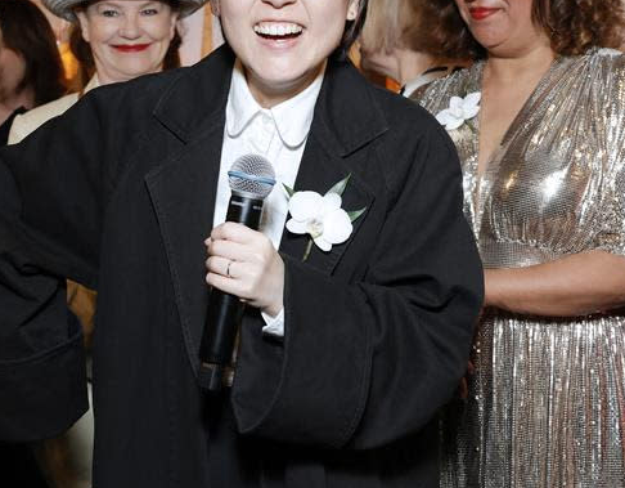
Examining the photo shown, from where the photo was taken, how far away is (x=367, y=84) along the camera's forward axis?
164 cm

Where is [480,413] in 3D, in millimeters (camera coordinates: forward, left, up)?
(2216, -293, -296)

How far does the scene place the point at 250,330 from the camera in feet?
4.56

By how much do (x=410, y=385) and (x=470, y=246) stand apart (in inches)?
7.7

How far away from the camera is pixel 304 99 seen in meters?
1.61

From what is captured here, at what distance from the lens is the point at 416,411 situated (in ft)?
4.79

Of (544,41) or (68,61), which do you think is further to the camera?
(68,61)

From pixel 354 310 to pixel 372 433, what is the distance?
148 mm

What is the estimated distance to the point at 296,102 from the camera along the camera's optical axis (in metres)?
1.60

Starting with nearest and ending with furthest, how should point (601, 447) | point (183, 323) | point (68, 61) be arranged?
1. point (183, 323)
2. point (601, 447)
3. point (68, 61)

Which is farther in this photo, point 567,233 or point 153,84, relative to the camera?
point 567,233

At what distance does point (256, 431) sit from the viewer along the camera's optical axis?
1.38 m

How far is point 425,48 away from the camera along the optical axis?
2.66m

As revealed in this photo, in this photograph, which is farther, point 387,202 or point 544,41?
point 544,41

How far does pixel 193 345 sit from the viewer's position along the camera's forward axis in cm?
151

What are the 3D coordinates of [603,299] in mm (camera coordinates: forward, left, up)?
(2116, -488, -92)

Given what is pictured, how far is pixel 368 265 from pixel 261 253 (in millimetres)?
271

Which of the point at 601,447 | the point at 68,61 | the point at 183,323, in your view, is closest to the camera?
the point at 183,323

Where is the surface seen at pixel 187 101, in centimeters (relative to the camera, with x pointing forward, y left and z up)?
(161, 16, 18)

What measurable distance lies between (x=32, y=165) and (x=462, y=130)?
3.18ft

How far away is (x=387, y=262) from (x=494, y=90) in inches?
37.1

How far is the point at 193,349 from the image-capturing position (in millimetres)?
1508

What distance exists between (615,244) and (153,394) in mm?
934
